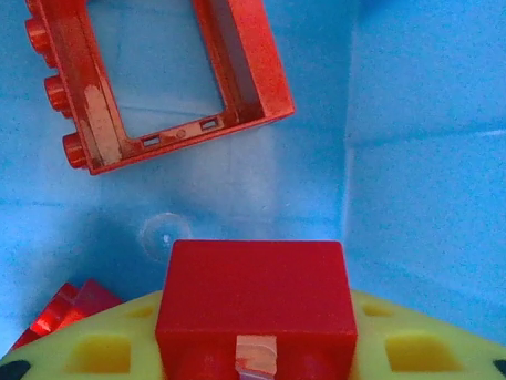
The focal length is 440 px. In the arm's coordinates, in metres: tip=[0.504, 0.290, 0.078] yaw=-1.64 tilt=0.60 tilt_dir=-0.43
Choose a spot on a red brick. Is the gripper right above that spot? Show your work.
Red brick: at (256, 294)
Going straight down, the gripper lands at: (258, 314)
Offset right in the picture ~ -0.007 m
Offset up in the picture ~ 0.010 m
Picture right, in the arm's axes = (cos(yaw), sin(yaw)) = (cos(-1.64), sin(-1.64)) = (-0.069, -0.998)
Picture up, in the arm's axes = (-sin(yaw), cos(yaw)) = (0.998, -0.069)
Move = offset right * picture right + offset up * picture up = -0.007 * (-0.069, -0.998) + 0.010 * (0.998, -0.069) = (0.010, 0.006) m
Goal = tip + move = (0.504, 0.290) + (0.010, 0.006) = (0.514, 0.296) m
Distance to move = sqrt(0.010**2 + 0.006**2) = 0.012 m
Lined up (within 0.02 m)? 0.012 < 0.02, so yes
